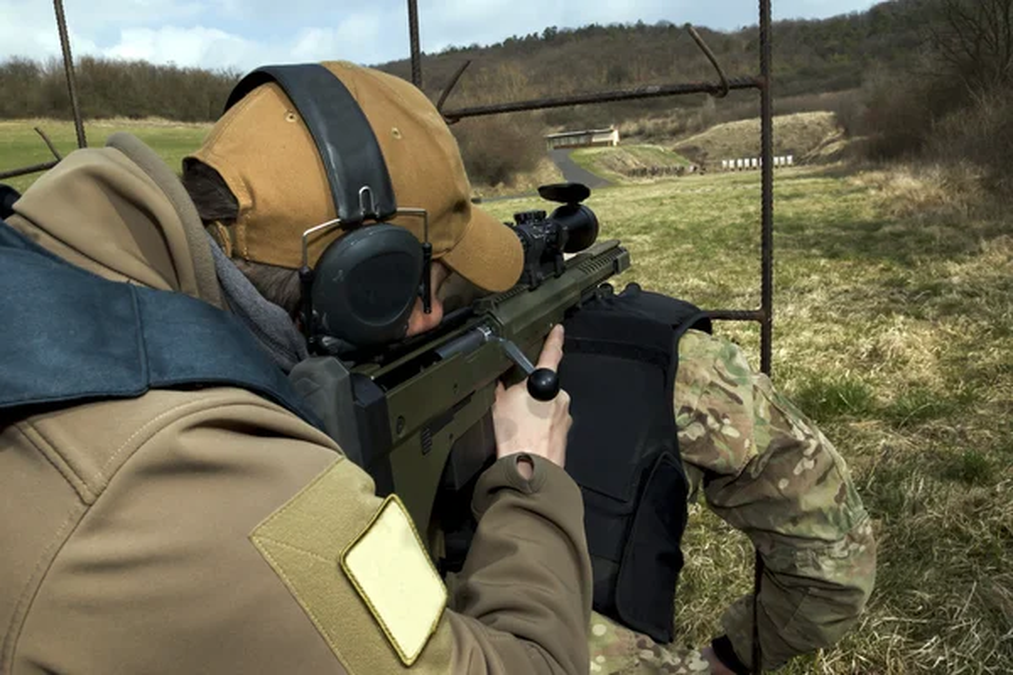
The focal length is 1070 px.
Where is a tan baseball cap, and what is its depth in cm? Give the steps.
Location: (306, 194)
Opposite edges: (205, 140), (515, 235)
Apparent size = √((515 - 205)² + (235 - 140)²) = 324 px
Real size ≈ 25.4 cm
Depth = focal length × real size / apparent size = 1070 × 25.4 / 324 = 83.9 cm
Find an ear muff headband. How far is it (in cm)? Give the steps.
Location: (333, 137)
Opposite edges: (282, 66), (390, 216)
Apparent size = √((390 - 282)² + (216 - 66)²) = 185 px
Real size ≈ 14.0 cm
Depth = focal length × real size / apparent size = 1070 × 14.0 / 185 = 81.0 cm
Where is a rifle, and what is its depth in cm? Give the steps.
Location: (460, 367)
Opposite edges: (362, 464), (595, 218)
Apparent size = √((595 - 362)² + (464 - 218)²) = 339 px
Real size ≈ 30.6 cm
Depth = focal length × real size / apparent size = 1070 × 30.6 / 339 = 96.6 cm
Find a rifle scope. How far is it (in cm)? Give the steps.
Location: (554, 232)
Opposite edges: (522, 282), (583, 186)
Apparent size = √((583 - 522)² + (282 - 186)²) = 114 px
Real size ≈ 13.1 cm
Depth = focal length × real size / apparent size = 1070 × 13.1 / 114 = 123.0 cm
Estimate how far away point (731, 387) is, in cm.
108.0
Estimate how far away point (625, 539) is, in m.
1.031
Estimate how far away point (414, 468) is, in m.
0.908
